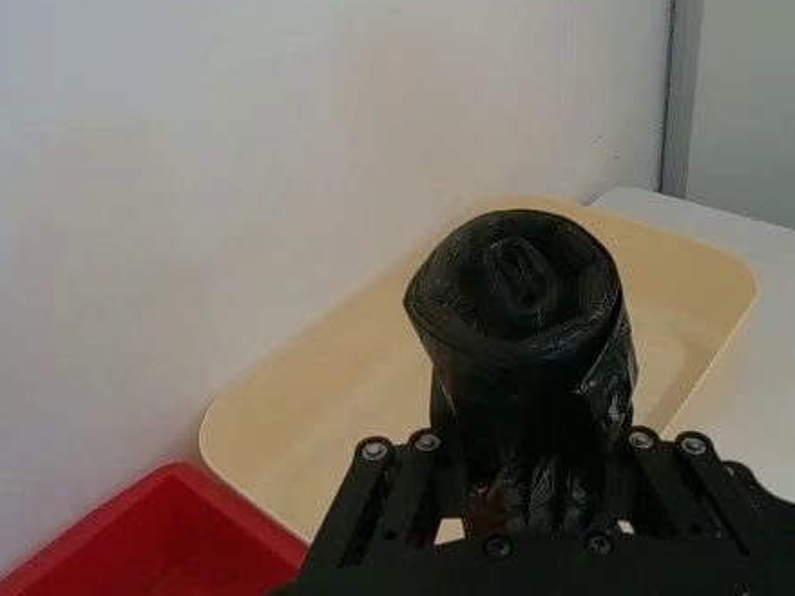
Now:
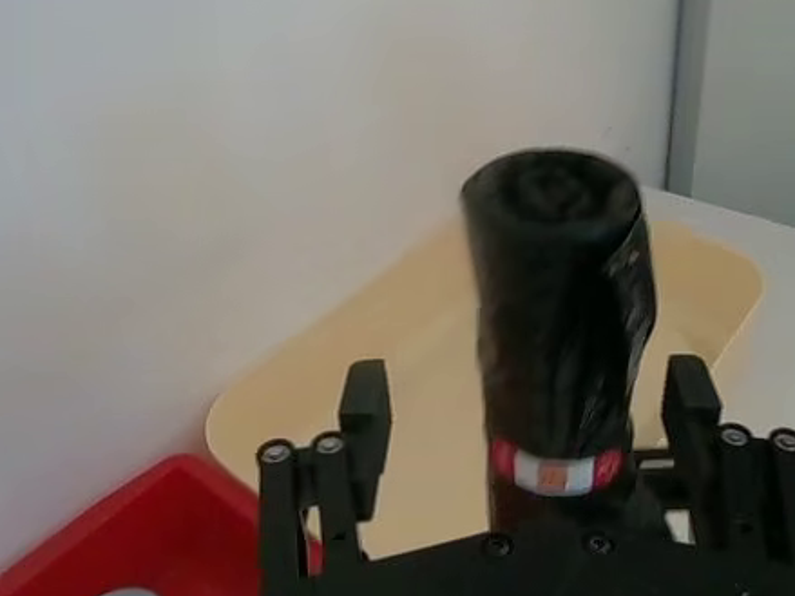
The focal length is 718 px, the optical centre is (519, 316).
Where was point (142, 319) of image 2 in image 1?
[133, 329]
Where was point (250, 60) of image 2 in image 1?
[240, 67]
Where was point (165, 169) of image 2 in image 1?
[155, 178]
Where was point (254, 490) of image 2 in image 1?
[247, 499]
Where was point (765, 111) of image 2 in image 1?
[758, 112]
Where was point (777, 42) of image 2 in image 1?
[770, 43]
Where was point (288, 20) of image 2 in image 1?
[278, 27]
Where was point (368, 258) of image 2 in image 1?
[361, 263]
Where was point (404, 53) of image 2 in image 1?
[395, 58]
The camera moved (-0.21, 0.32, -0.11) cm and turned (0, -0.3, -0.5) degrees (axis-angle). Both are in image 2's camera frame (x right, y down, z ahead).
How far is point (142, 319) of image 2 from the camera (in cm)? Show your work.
Match in image 1: (133, 329)
Lens distortion: small
Corrected for the turn = (133, 329) rotated by (0, 0.3, 0.5) degrees = (138, 326)
Parallax in y = 326 − 319 = 7 px, too small to triangulate
Estimated depth ≈ 39.0 cm
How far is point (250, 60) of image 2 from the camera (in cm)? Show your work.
Match in image 1: (240, 67)
Lens distortion: small
Corrected for the turn = (240, 67) rotated by (0, 0.3, 0.5) degrees = (246, 65)
Parallax in y = 65 − 60 = 5 px, too small to triangulate
Estimated depth ≈ 39.5 cm
